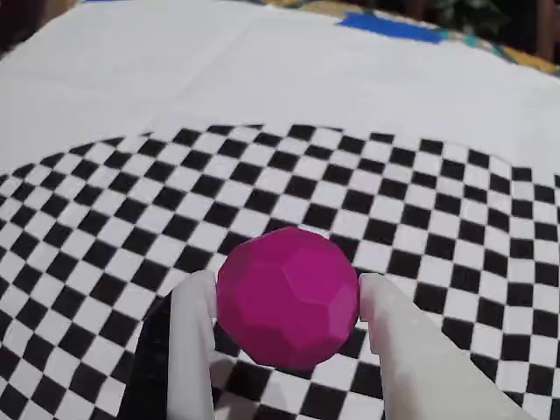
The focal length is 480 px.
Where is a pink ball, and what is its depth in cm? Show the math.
Location: (289, 288)
Endpoints: (217, 298), (358, 298)
Apparent size = 358 − 217 = 141 px
Real size ≈ 3.6 cm
Depth = focal length × real size ÷ apparent size = 480 × 3.6 ÷ 141 = 12.3 cm
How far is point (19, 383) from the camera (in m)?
0.20
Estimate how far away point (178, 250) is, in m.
0.28
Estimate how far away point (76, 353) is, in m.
0.23
